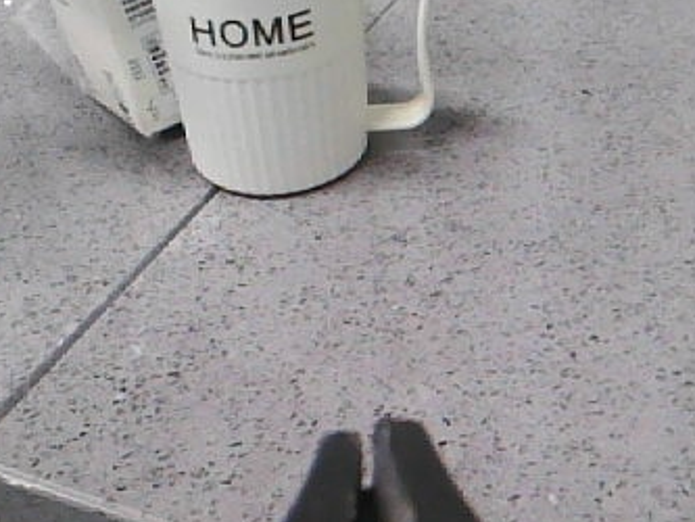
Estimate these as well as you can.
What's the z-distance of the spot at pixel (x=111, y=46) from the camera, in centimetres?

41.4 cm

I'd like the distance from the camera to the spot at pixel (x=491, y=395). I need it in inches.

12.6 in

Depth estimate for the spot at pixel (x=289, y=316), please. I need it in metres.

0.356 m

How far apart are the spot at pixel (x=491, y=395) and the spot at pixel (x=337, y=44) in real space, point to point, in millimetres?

145 mm

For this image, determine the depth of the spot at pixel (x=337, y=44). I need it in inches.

15.0 in

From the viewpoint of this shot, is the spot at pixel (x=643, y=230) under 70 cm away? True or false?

true

